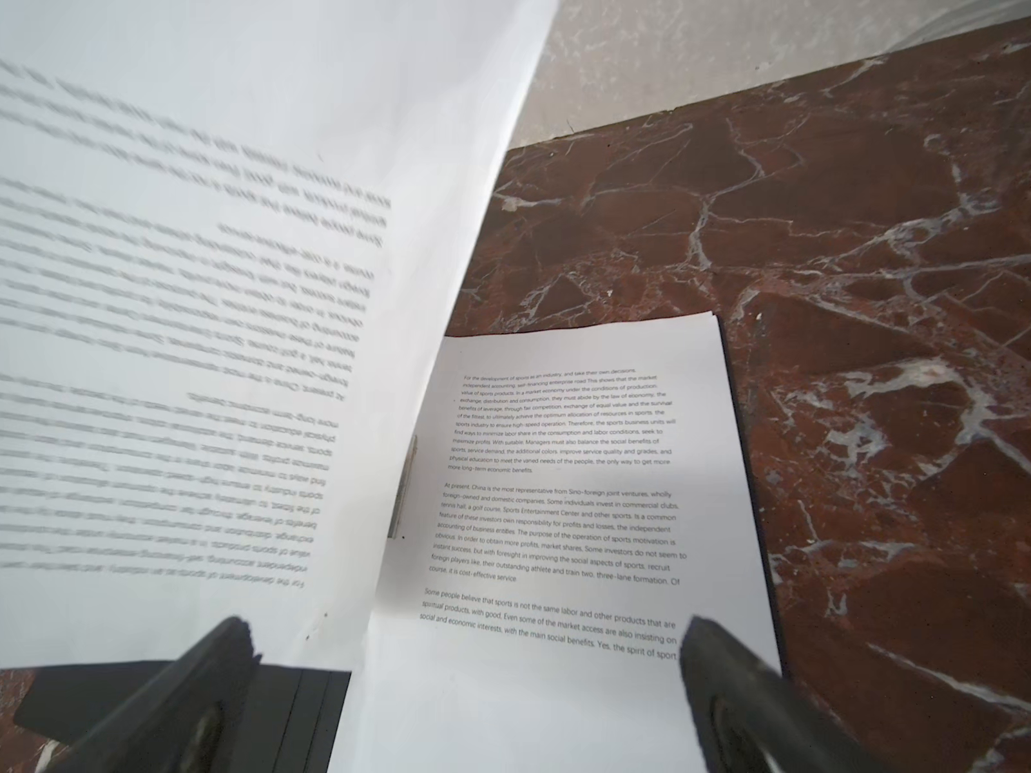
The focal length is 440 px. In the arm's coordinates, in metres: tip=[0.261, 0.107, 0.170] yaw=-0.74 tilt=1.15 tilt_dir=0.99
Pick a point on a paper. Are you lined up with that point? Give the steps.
Paper: at (174, 194)
Going straight down, the gripper lands at: (567, 697)
Gap right in the image ≈ -0.071 m
Gap up in the image ≈ 0.110 m
Image right, in the arm's axes = (cos(yaw), sin(yaw)) = (cos(-0.74), sin(-0.74)) = (0.738, -0.674)
Image up, in the arm's axes = (-sin(yaw), cos(yaw)) = (0.674, 0.738)
Move = gap right × image right + gap up × image up = -0.071 × (0.738, -0.674) + 0.110 × (0.674, 0.738) = (0.022, 0.129) m
Goal = tip + move = (0.261, 0.107) + (0.022, 0.129) = (0.283, 0.236) m
Length of the move = √(0.022² + 0.129²) = 0.131 m
Lined up (within 0.02 m)? 0.131 ≥ 0.02, so no
